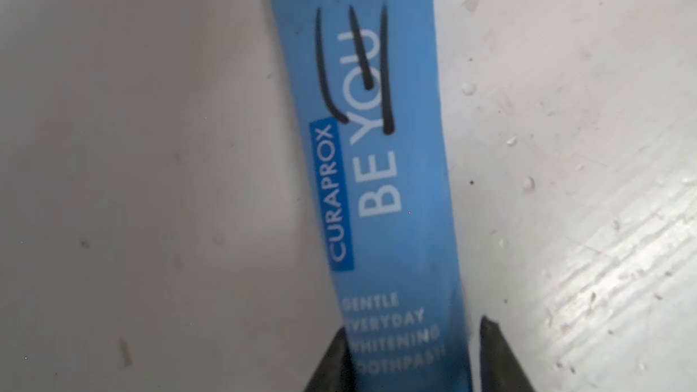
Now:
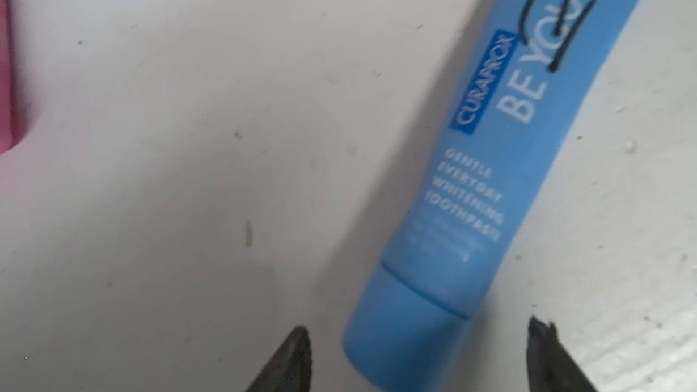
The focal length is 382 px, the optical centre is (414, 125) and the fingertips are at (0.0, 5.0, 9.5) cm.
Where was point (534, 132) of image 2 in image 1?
[413, 214]
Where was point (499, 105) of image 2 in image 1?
[362, 211]
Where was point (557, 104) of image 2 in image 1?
[418, 167]
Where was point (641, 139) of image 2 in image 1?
[537, 173]
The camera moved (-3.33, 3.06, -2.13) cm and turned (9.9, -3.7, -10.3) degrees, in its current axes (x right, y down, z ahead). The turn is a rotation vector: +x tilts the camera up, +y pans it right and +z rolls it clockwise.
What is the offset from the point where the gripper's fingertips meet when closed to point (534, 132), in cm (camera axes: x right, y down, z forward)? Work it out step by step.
Match in image 1: (413, 214)
Lens distortion: small
Corrected for the turn = (413, 214) rotated by (-9.9, 3.7, 10.3) degrees = (415, 288)
Parallax in y = 288 - 132 = 156 px
Pixels from centre = 288 - 125 = 163 px
Depth = (focal length · move down - pixels from centre · move ahead) / parallax = (382 · 3.06 - 163 · (-2.13)) / 156 = (1168.92 - (-347.19)) / 156 = 1516.11 / 156 = 9.7 cm
Right of the camera = (x - centre x) · depth / focal length = (534 - 414) · 9.7 / 382 = 3.0 cm
Down from the camera = (y - centre y) · depth / focal length = (132 - 125) · 9.7 / 382 = 0.2 cm
Offset = (right, down, depth) - fingertips = (3.0, 0.2, 9.7) - (0.0, 5.0, 9.5) = (3.0, -4.8, 0.2) cm
Between the fingers? no
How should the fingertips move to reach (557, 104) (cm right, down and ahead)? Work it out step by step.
Match in image 1: (418, 167)
Lens distortion: small
Corrected for the turn = (418, 167) rotated by (-9.9, 3.7, 10.3) degrees = (429, 238)
Parallax in y = 238 - 104 = 134 px
Pixels from centre = 238 - 125 = 113 px
Depth = (focal length · move down - pixels from centre · move ahead) / parallax = (382 · 3.06 - 113 · (-2.13)) / 134 = (1168.92 - (-240.69)) / 134 = 1409.61 / 134 = 10.5 cm
Right of the camera = (x - centre x) · depth / focal length = (557 - 414) · 10.5 / 382 = 3.9 cm
Down from the camera = (y - centre y) · depth / focal length = (104 - 125) · 10.5 / 382 = -0.6 cm
Offset = (right, down, depth) - fingertips = (3.9, -0.6, 10.5) - (0.0, 5.0, 9.5) = (3.9, -5.6, 1.0) cm
Between the fingers? no
